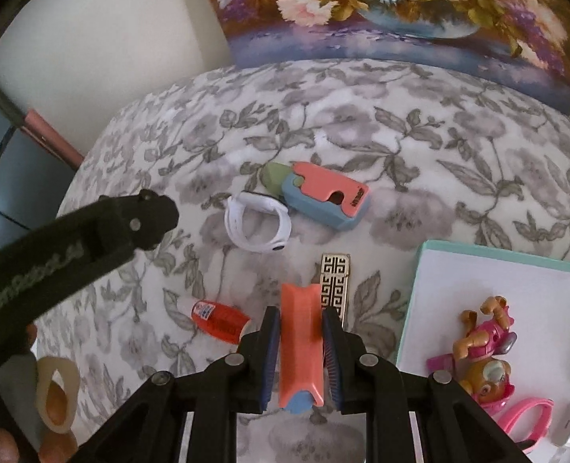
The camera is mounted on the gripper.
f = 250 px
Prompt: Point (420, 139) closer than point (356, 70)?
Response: Yes

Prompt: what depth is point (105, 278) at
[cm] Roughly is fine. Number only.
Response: 27

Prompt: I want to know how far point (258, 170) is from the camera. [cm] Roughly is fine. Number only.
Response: 24

